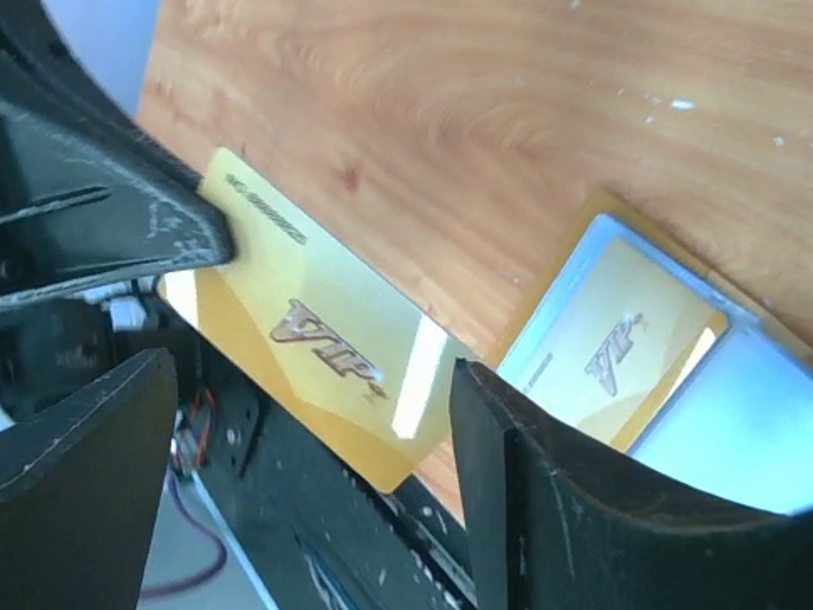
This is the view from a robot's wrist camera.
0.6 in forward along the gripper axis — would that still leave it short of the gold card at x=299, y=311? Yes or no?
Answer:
Yes
